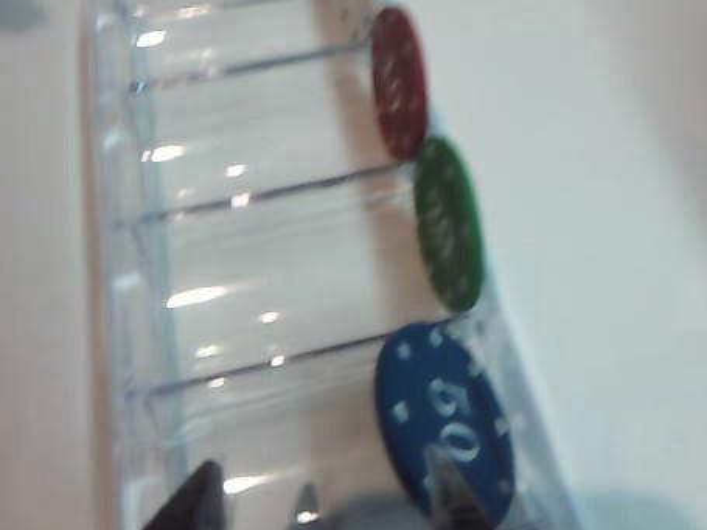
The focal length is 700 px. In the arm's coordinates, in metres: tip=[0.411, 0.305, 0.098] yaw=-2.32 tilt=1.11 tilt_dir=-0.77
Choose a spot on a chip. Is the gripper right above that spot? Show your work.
Chip: pixel (443, 421)
Spot straight below the gripper: (337, 513)
Gap right in the picture ≈ 0.018 m
Gap up in the picture ≈ 0.011 m
Picture right, in the arm's axes = (cos(yaw), sin(yaw)) = (cos(-2.32), sin(-2.32)) = (-0.681, -0.732)
Picture up, in the arm's axes = (-sin(yaw), cos(yaw)) = (0.732, -0.681)
Move = gap right × picture right + gap up × picture up = 0.018 × (-0.681, -0.732) + 0.011 × (0.732, -0.681) = (-0.004, -0.021) m
New position = tip + move = (0.411, 0.305) + (-0.004, -0.021) = (0.407, 0.284) m
Distance to move = √((-0.004)² + (-0.021)²) = 0.021 m
Lined up (within 0.02 m)? 0.021 ≥ 0.02, so no
